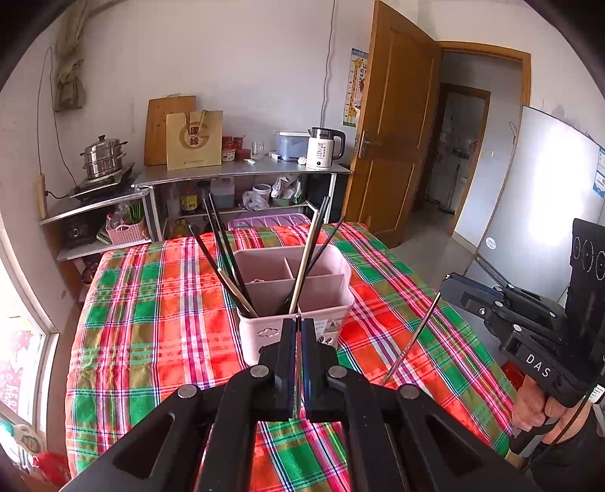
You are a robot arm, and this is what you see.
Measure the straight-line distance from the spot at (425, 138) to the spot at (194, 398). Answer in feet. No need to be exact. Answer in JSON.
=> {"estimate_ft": 7}
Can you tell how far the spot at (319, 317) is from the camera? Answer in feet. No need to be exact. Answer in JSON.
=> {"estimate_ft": 1}
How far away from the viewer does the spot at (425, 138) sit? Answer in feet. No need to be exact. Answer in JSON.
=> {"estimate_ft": 5}
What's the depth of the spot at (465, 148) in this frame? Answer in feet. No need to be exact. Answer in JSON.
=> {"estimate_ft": 9}
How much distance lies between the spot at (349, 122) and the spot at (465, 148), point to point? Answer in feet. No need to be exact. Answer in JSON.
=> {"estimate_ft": 9}
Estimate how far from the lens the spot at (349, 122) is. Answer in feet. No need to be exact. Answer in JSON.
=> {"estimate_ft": 5}
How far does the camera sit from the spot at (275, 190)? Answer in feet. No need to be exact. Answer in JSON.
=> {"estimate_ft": 5}
